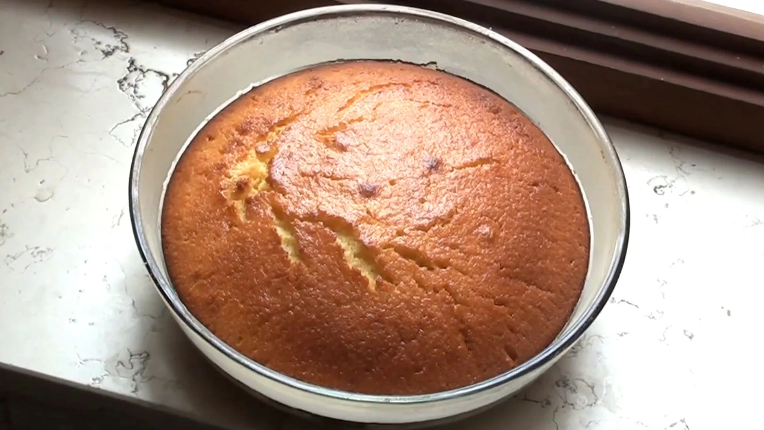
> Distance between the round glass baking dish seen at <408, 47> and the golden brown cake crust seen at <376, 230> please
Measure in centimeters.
14.3 centimeters
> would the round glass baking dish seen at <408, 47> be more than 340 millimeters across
no
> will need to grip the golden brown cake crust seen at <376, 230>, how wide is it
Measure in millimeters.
199 millimeters
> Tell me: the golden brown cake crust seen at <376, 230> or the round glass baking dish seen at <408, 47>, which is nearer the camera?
the golden brown cake crust
